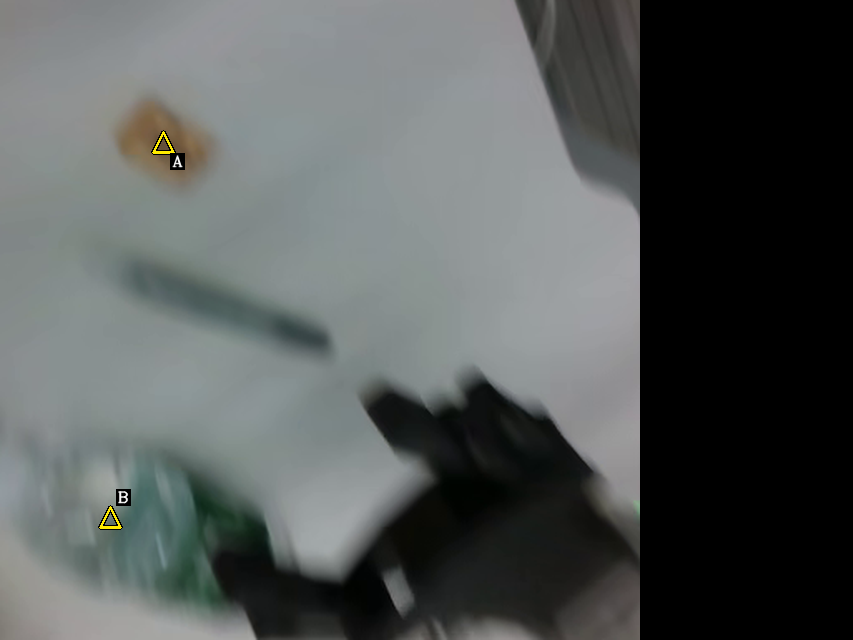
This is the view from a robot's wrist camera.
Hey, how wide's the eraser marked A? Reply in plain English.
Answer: The eraser marked A is roughly 2.3 cm across.
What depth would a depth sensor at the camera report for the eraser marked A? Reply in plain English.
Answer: The camera is separated from the eraser marked A by 35.1 cm.
